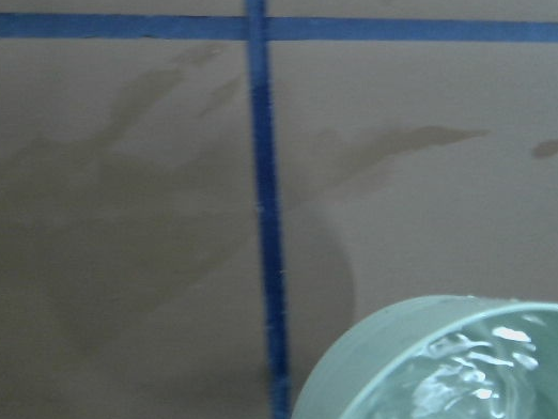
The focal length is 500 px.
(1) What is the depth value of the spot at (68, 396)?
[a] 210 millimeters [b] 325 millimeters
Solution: a
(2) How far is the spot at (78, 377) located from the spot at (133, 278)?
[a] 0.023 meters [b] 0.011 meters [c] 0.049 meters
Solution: c
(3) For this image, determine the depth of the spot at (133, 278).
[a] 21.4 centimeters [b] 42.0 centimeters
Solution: a
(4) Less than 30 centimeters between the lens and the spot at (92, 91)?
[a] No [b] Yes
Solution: b
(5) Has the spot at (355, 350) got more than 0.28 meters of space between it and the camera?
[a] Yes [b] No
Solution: b
